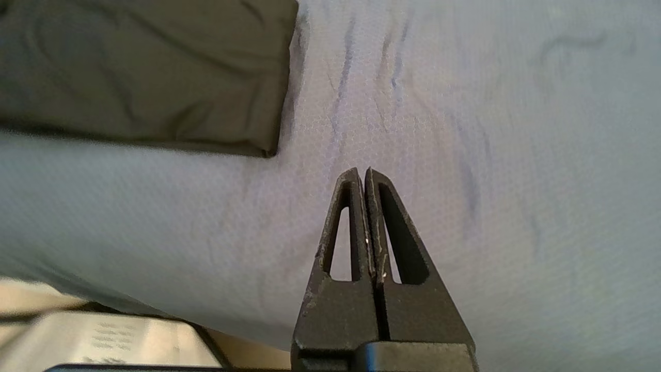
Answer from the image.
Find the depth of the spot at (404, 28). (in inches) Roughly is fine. 16 in
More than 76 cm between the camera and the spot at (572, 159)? no
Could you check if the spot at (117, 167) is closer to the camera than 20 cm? no
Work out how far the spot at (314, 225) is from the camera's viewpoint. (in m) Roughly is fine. 0.29 m
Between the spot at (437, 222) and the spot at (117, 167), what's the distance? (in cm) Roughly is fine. 30 cm
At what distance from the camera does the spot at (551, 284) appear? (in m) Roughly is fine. 0.29 m
